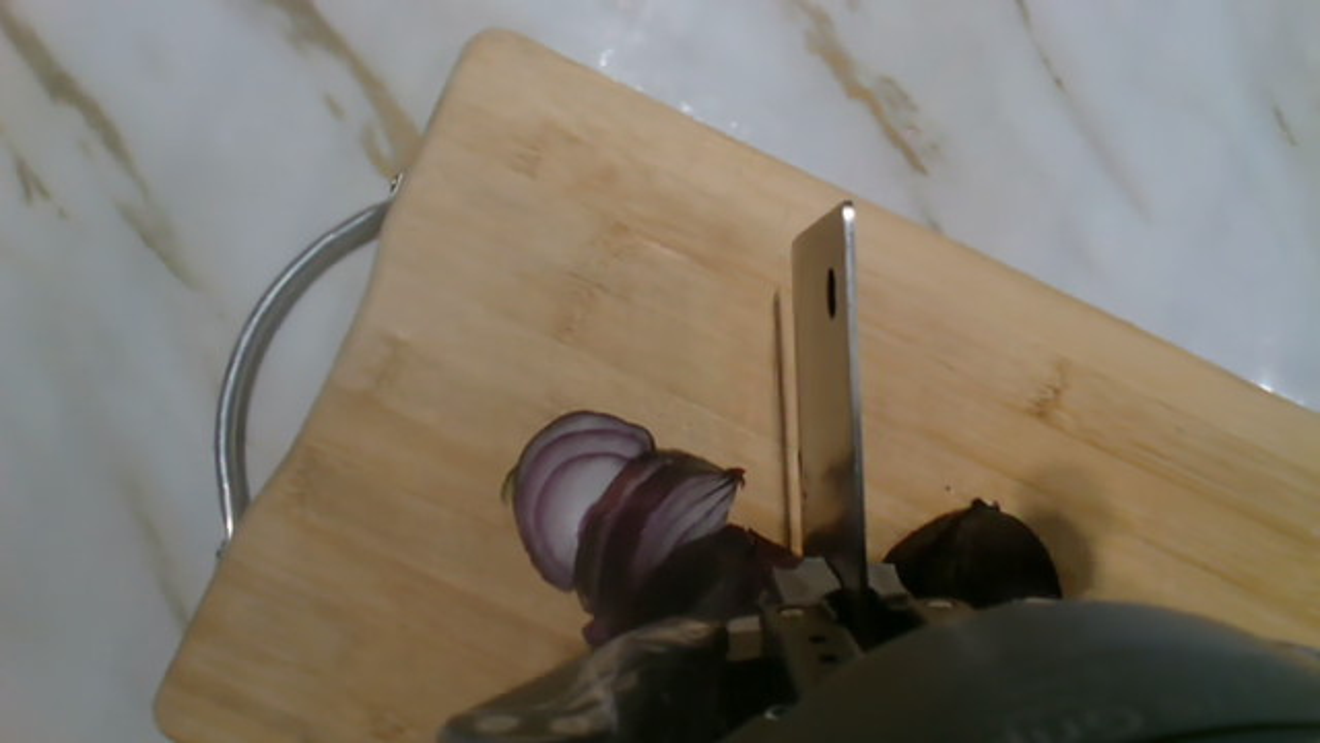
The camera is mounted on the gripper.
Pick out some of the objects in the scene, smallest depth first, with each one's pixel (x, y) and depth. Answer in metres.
1. dark red onion half: [980, 556]; 0.261 m
2. sliced red onion: [566, 467]; 0.264 m
3. wooden cutting board: [559, 236]; 0.281 m

